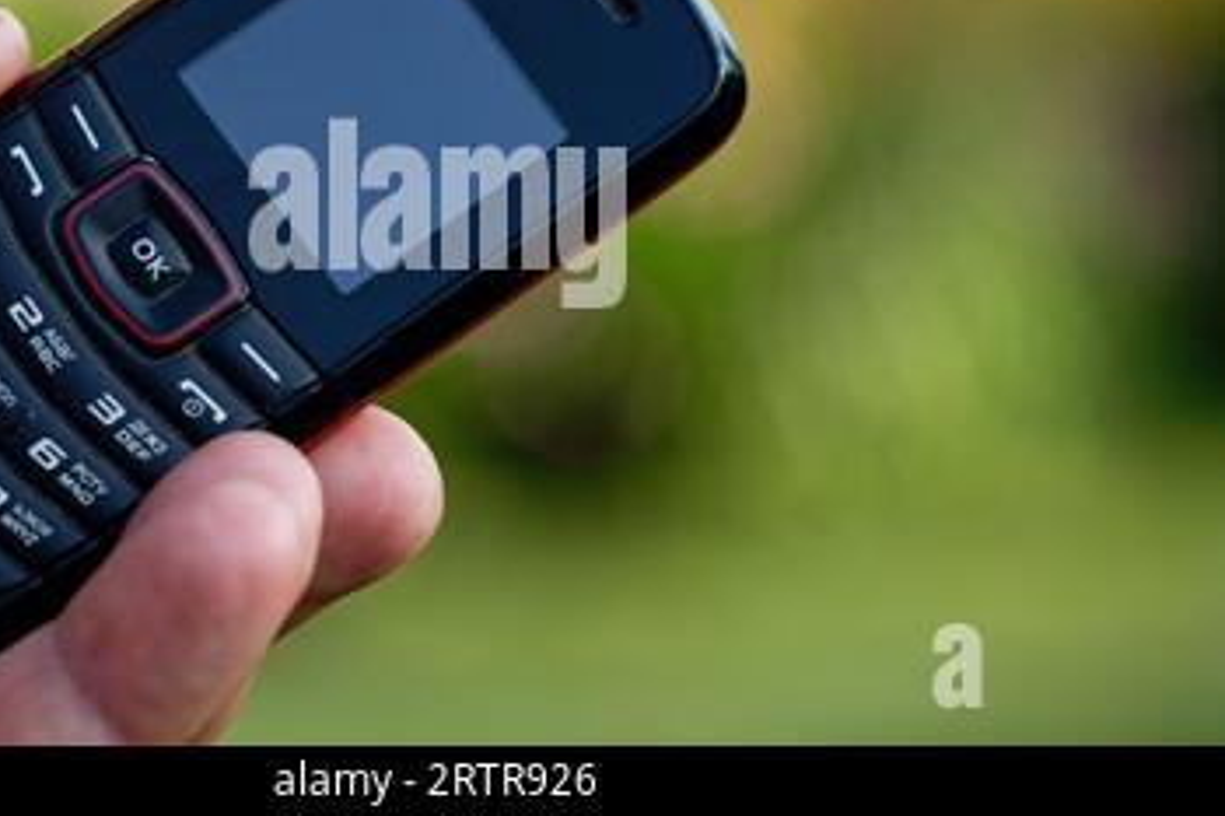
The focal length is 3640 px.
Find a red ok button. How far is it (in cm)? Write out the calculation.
Location: (152, 257)
Endpoints: (96, 190), (204, 323)
Apparent size = √((204 − 96)² + (323 − 190)²) = 171 px
Real size ≈ 1.7 cm
Distance = focal length × real size / apparent size = 3640 × 1.7 / 171 = 36.2 cm
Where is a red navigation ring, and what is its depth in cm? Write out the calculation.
Location: (194, 225)
Endpoints: (96, 187), (208, 320)
Apparent size = √((208 − 96)² + (320 − 187)²) = 174 px
Real size ≈ 1.7 cm
Distance = focal length × real size / apparent size = 3640 × 1.7 / 174 = 35.6 cm
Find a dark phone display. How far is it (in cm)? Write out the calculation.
Location: (372, 71)
Endpoints: (187, 64), (544, 99)
Apparent size = √((544 − 187)² + (99 − 64)²) = 359 px
Real size ≈ 3.6 cm
Distance = focal length × real size / apparent size = 3640 × 3.6 / 359 = 36.5 cm
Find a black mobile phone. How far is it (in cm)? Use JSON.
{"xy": [152, 225], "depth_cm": 35.9}
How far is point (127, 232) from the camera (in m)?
0.358
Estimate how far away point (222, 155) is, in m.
0.359
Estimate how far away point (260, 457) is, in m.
0.322
